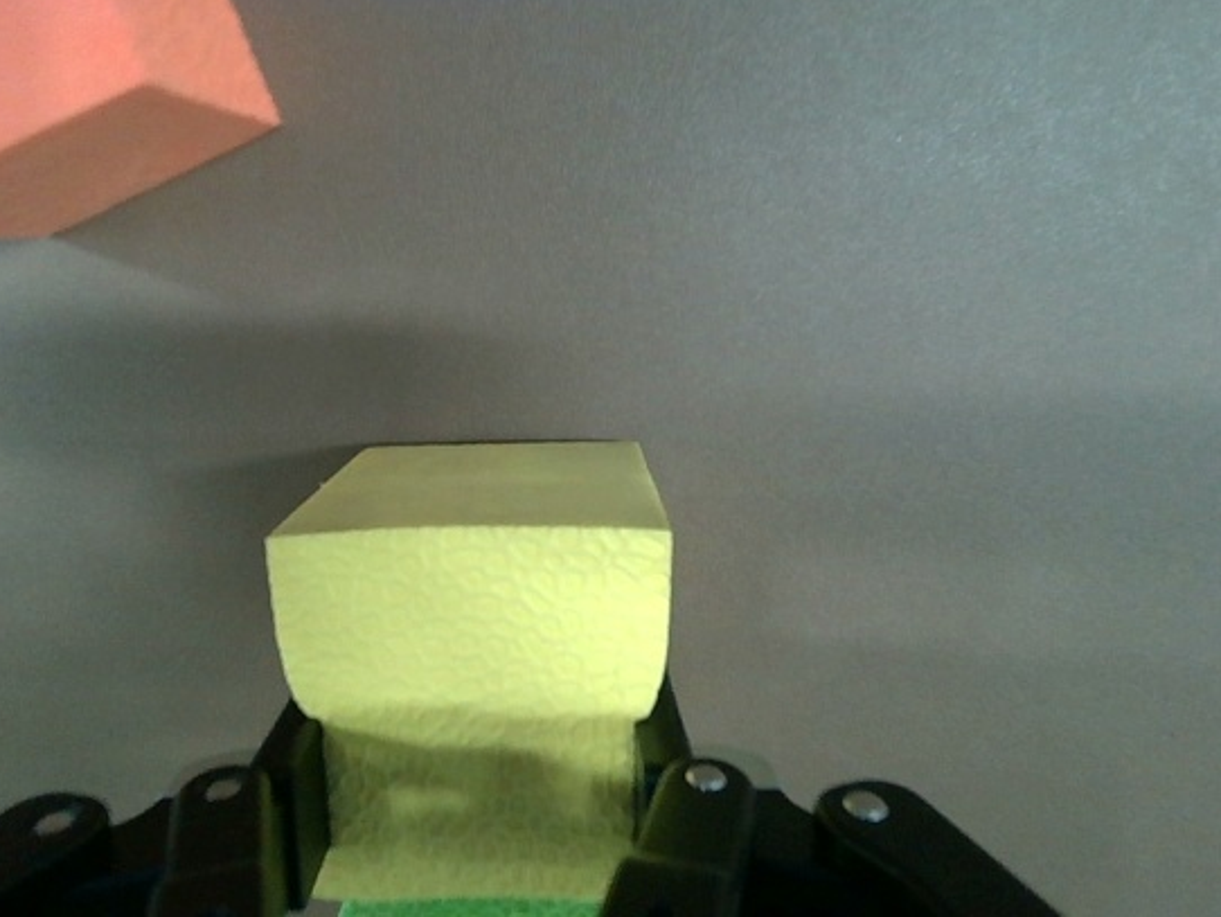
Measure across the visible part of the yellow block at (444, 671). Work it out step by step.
Real span ≈ 5.4 cm
Endpoints: (284, 671), (663, 671)
Apparent span = 663 - 284 = 379 px
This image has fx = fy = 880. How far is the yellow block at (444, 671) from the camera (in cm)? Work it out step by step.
Distance = focal length · real span / apparent span = 880 · 5.4 / 379 = 12.5 cm
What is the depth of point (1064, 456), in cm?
18.8
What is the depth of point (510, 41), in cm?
18.1
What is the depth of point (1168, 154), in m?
0.177
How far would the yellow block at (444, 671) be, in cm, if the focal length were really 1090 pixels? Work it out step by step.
Distance = focal length · real span / apparent span = 1090 · 5.4 / 379 = 15.5 cm
